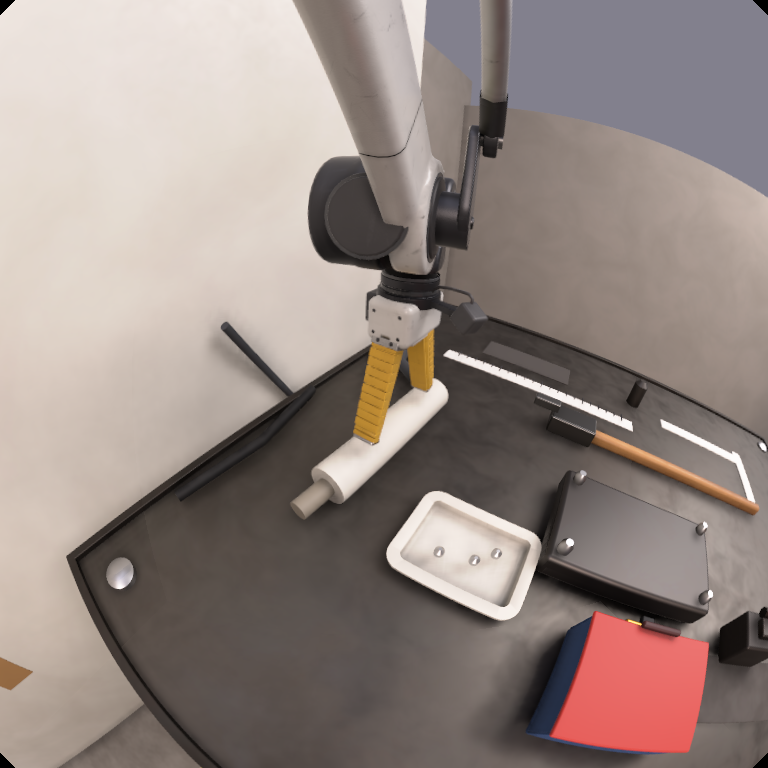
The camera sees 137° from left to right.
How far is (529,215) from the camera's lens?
2.12 metres

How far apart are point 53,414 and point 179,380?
219mm

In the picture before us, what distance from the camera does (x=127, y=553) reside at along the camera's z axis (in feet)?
0.90

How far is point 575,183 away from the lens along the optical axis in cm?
178.2

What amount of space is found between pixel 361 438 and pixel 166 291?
0.35m

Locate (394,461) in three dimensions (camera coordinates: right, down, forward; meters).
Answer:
(0.015, 0.112, 0.455)

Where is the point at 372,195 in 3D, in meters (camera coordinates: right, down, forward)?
(-0.007, -0.108, 0.161)

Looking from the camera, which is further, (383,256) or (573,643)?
(573,643)

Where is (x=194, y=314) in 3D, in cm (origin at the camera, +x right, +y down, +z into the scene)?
(-29.4, -10.8, 43.1)

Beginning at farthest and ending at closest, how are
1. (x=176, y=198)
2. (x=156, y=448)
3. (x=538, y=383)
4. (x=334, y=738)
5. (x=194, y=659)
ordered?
(x=538, y=383)
(x=156, y=448)
(x=176, y=198)
(x=194, y=659)
(x=334, y=738)

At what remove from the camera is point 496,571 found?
1.021 ft

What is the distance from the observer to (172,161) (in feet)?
0.95

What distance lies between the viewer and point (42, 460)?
0.25 meters

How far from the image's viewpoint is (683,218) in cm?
138.3

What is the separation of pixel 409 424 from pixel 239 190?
0.45m

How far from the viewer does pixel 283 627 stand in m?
0.25

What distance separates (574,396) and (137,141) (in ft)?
2.88

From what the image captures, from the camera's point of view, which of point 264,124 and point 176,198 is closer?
point 176,198

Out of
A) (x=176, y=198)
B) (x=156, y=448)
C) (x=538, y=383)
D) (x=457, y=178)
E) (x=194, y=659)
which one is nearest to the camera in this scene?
(x=194, y=659)

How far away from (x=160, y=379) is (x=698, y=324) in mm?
3113

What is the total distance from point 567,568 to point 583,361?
2.121 feet

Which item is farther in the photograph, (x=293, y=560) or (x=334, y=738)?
(x=293, y=560)

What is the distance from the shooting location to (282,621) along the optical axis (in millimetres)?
254
